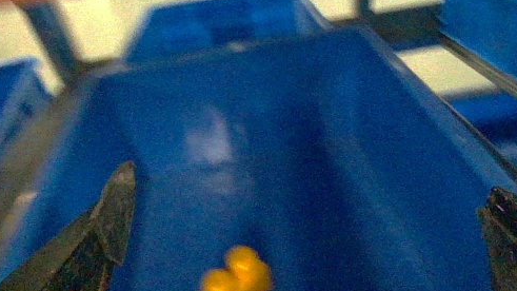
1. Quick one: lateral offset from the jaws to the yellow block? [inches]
Left 1.4 inches.
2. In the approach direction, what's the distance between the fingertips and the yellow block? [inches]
6.8 inches.
